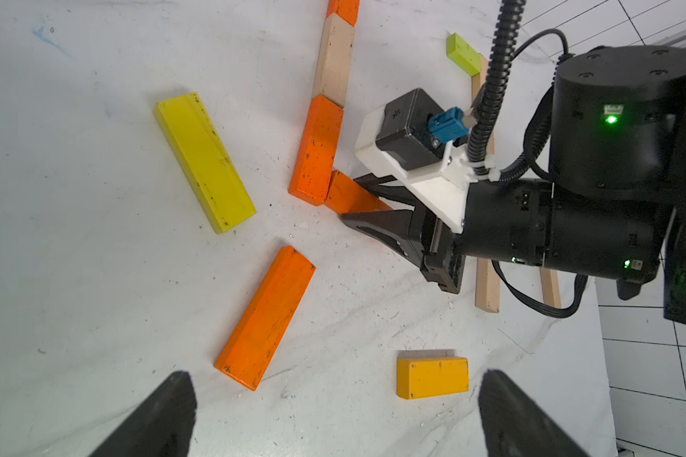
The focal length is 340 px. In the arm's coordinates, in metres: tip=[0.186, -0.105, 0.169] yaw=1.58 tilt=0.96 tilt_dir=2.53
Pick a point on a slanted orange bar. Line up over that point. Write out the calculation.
Slanted orange bar: pixel (248, 352)
Going straight down, the gripper lands at: (170, 333)
Offset right in the picture ≈ 0.045 m
Offset up in the picture ≈ -0.013 m
Picture right, in the arm's axes = (cos(yaw), sin(yaw)) = (cos(1.58), sin(1.58)) = (-0.009, 1.000)
Picture up, in the arm's axes = (-sin(yaw), cos(yaw)) = (-1.000, -0.009)
Move = offset right * picture right + offset up * picture up = 0.045 * (-0.009, 1.000) + (-0.013) * (-1.000, -0.009) = (0.013, 0.045) m
New position = tip + move = (0.186, -0.105) + (0.013, 0.045) = (0.199, -0.060) m
Distance to move = sqrt(0.013^2 + 0.045^2) = 0.047 m
Lined up before the move (within 0.02 m)? 0.047 >= 0.02, so no
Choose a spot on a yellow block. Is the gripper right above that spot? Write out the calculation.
Yellow block: pixel (180, 114)
Going straight down, the gripper lands at: (170, 333)
Offset right in the picture ≈ -0.011 m (measured parallel to the ground, though from here the point appears right of the landing spot)
Offset up in the picture ≈ 0.126 m
Picture right, in the arm's axes = (cos(yaw), sin(yaw)) = (cos(1.58), sin(1.58)) = (-0.009, 1.000)
Picture up, in the arm's axes = (-sin(yaw), cos(yaw)) = (-1.000, -0.009)
Move = offset right * picture right + offset up * picture up = -0.011 * (-0.009, 1.000) + 0.126 * (-1.000, -0.009) = (-0.126, -0.012) m
New position = tip + move = (0.186, -0.105) + (-0.126, -0.012) = (0.060, -0.117) m
Distance to move = sqrt((-0.126)^2 + (-0.012)^2) = 0.127 m
Lined up (within 0.02 m)? 0.127 >= 0.02, so no
